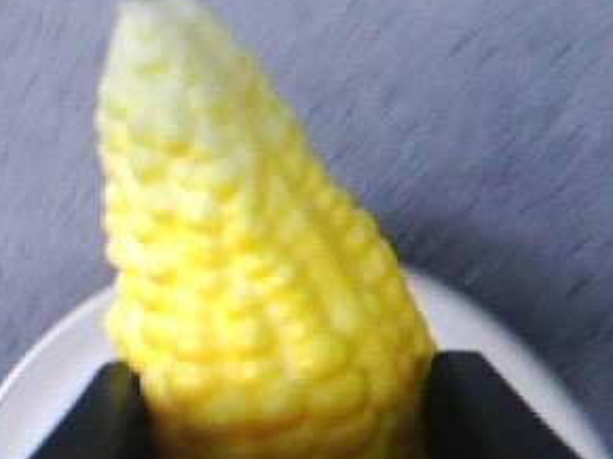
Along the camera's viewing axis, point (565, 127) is 32.5 cm out.
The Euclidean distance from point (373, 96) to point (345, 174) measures 2.7 cm.
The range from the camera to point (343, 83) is 33.7 cm.
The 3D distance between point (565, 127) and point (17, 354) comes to 18.5 cm.
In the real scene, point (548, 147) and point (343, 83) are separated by 6.7 cm, point to point.
